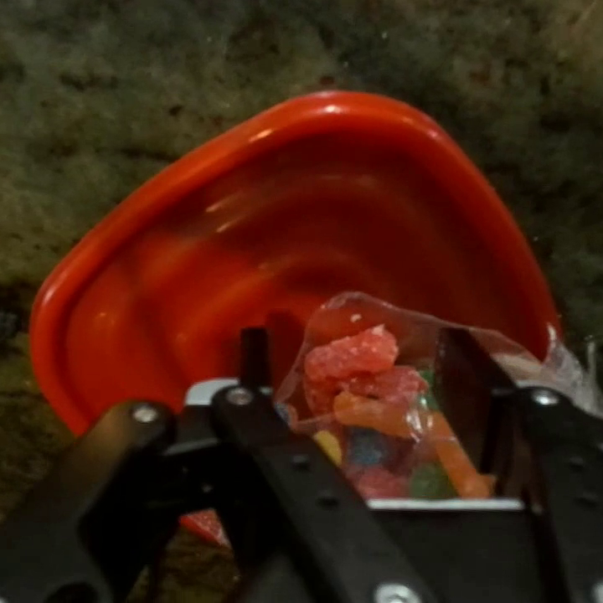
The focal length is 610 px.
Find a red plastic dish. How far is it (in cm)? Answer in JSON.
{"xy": [332, 199], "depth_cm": 17.6}
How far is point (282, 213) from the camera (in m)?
0.178
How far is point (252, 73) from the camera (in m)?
0.167
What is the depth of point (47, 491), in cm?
9.7
